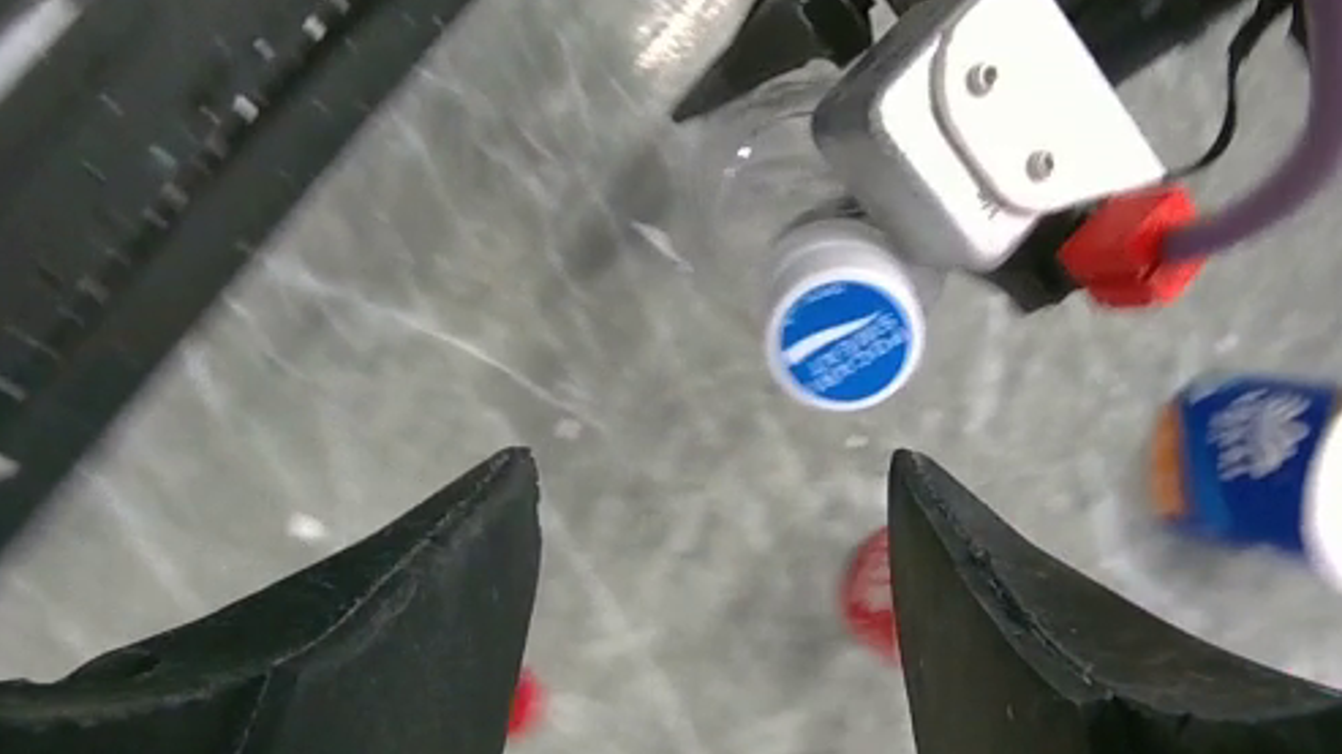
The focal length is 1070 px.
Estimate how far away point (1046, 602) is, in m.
0.090
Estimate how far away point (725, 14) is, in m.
0.459
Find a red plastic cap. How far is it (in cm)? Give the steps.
Position in the image: (1117, 262)
Opposite edges: (1121, 197), (1137, 304)
Span in the image = √((1137 - 1121)² + (304 - 197)²) = 108 px
True span ≈ 2.0 cm
Distance from the camera = focal length × true span / span in the image = 1070 × 2.0 / 108 = 19.8 cm
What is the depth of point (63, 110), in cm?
35.1
